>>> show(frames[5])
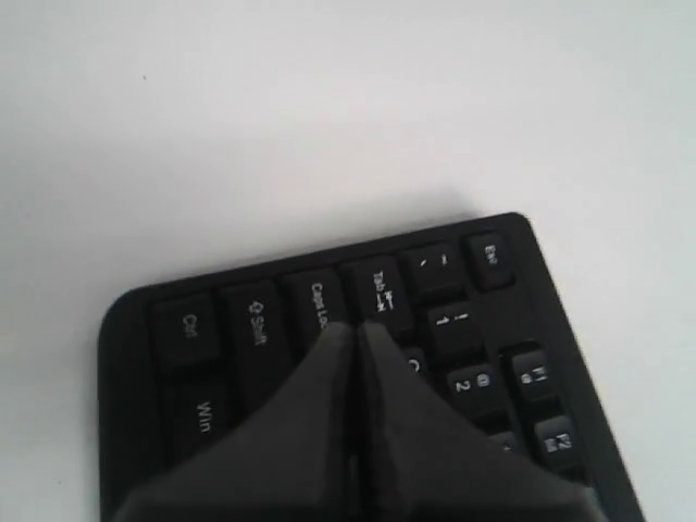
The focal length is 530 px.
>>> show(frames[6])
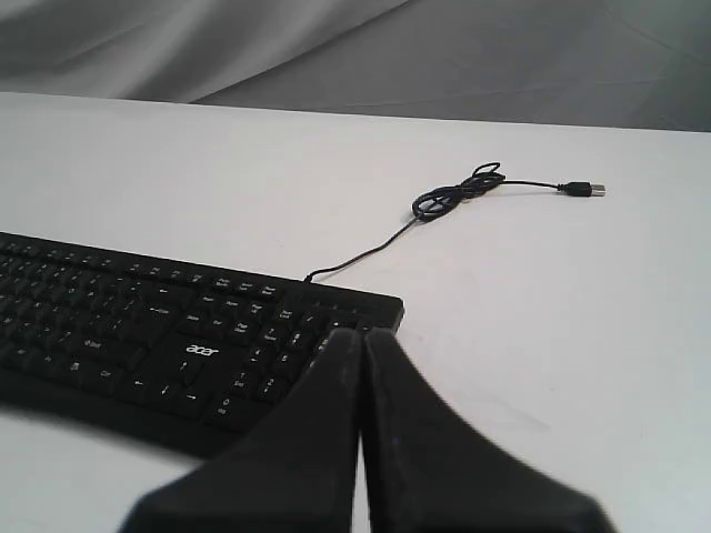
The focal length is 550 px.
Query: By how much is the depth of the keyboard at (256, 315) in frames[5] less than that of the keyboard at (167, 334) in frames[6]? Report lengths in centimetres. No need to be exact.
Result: 21 cm
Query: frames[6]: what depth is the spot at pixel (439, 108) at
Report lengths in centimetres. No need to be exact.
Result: 114 cm
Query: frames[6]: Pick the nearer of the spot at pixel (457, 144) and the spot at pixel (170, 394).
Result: the spot at pixel (170, 394)
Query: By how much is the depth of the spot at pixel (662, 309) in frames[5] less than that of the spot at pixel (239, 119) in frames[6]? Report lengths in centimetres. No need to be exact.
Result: 57 cm
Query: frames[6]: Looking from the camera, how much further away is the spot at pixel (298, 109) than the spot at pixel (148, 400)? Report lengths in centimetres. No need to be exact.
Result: 93 cm
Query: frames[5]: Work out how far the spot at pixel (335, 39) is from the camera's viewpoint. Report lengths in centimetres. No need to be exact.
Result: 23 cm
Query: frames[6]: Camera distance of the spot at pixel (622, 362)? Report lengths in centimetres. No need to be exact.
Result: 35 cm
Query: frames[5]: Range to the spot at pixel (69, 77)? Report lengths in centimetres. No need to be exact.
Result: 20 cm
